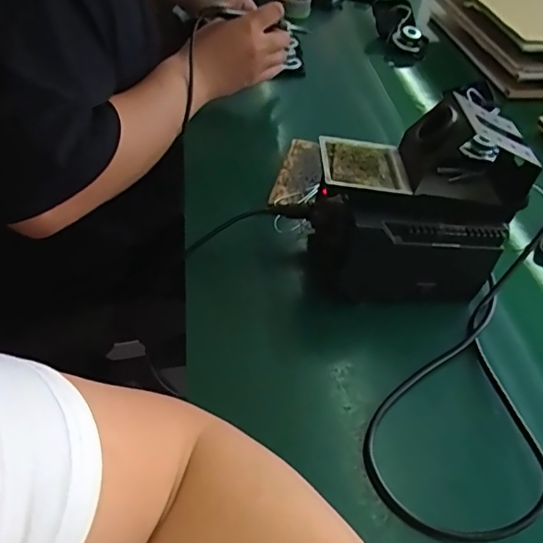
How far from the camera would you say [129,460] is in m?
0.255

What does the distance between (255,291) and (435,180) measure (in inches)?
7.64

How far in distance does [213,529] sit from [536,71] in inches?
30.32

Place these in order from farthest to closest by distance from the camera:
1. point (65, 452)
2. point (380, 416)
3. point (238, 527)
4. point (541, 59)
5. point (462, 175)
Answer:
point (541, 59)
point (462, 175)
point (380, 416)
point (238, 527)
point (65, 452)

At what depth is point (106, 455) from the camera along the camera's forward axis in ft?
0.822

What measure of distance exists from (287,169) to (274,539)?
1.390 ft

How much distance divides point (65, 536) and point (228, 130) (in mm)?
576

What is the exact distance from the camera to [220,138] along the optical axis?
693 millimetres

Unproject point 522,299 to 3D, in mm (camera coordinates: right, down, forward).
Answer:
(257, 29, 517)

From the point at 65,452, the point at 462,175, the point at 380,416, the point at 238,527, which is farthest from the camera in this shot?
the point at 462,175

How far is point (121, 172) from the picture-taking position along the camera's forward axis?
55.3 cm

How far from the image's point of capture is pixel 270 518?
25.6 centimetres

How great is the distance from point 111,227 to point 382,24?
1.972ft

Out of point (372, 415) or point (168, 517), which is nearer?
point (168, 517)

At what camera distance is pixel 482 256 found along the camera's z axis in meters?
0.436

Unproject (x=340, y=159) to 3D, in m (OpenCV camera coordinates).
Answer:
(0.057, -0.093, 0.425)

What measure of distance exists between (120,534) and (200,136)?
0.534 metres

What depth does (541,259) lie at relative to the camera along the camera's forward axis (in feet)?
1.764

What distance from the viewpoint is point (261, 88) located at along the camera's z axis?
2.493 ft

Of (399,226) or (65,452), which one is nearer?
(65,452)

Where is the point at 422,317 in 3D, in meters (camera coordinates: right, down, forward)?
(0.134, 0.041, 0.448)

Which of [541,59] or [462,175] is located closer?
[462,175]

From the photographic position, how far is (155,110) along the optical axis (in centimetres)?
57.4
